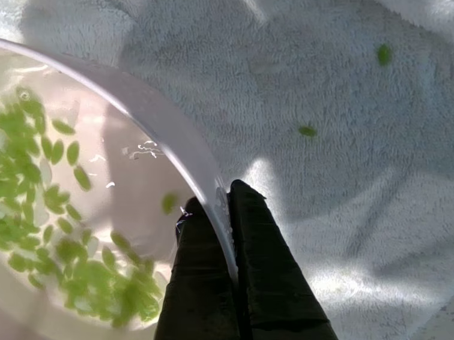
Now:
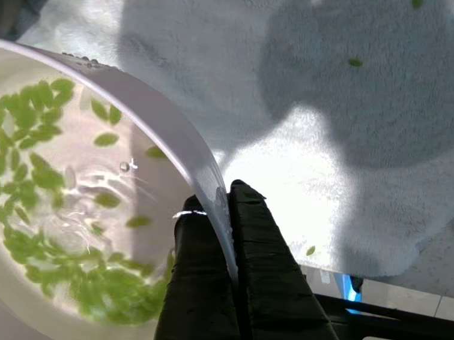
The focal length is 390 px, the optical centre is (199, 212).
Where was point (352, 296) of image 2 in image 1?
out of view
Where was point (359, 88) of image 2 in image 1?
[315, 163]
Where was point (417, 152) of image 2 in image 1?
[392, 239]
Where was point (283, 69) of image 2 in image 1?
[215, 140]
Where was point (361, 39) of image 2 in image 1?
[313, 102]
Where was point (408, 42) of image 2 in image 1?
[374, 108]
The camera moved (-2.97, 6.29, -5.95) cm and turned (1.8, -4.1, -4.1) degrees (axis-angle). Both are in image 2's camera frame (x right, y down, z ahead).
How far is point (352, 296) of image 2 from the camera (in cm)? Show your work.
Same point in image 1: out of view, so can't triangulate
Depth by eye ~ 29.7 cm
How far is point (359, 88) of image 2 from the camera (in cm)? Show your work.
Same point in image 1: (315, 163)
Lens distortion: small
Without the rotation = (315, 163) rotated by (-1.8, 4.1, 4.1) degrees = (349, 184)
Disparity in y = 184 - 88 = 96 px
Pixels from centre = 184 - 212 = -28 px
Depth = (focal length * move down - pixels from centre * move ahead) / disparity = (390 * 6.29 - (-28) * (-5.95)) / 96 = (2453.1 - 166.6) / 96 = 2286.5 / 96 = 23.8 cm
